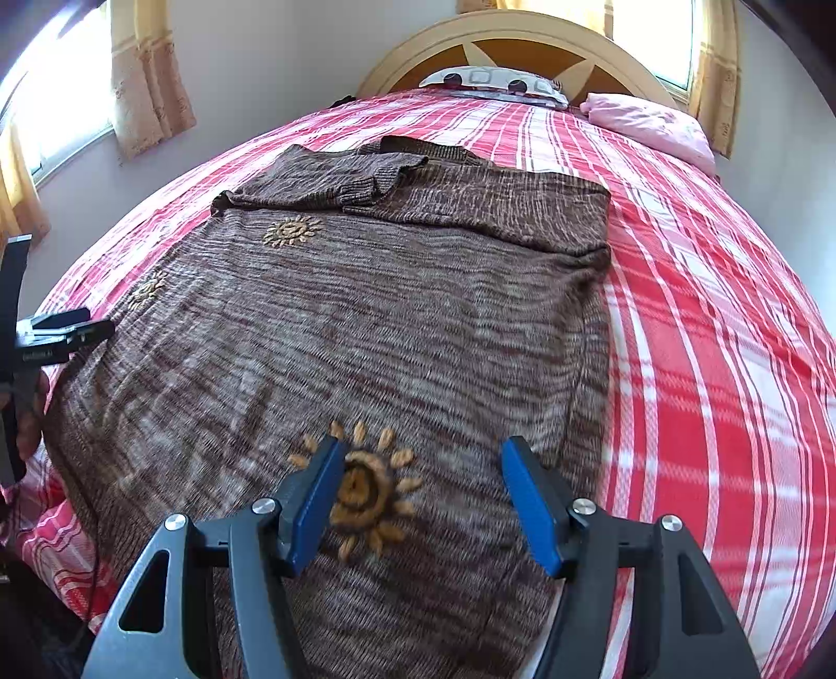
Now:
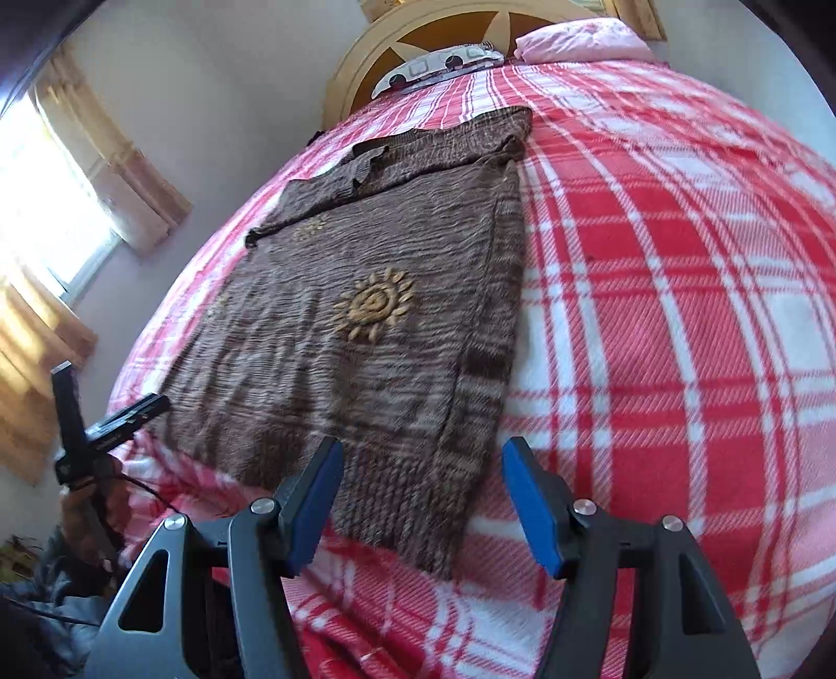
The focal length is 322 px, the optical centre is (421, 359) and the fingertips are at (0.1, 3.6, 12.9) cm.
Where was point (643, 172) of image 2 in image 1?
[732, 392]
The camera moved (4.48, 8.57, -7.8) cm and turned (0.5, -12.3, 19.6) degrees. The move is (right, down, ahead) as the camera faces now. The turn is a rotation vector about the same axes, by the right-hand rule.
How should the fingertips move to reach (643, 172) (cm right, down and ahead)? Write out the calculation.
Same point in image 1: (732, 392)
Lens distortion: too large to triangulate
Depth by eye: about 16.0 cm
Right of the camera: about 16.0 cm
Down from the camera: about -13.5 cm
From the fingertips = (right, down, depth) - fingertips = (16.0, -13.5, 16.0) - (0.1, 3.6, 12.9) = (15.9, -17.1, 3.1) cm
Between the fingers? no
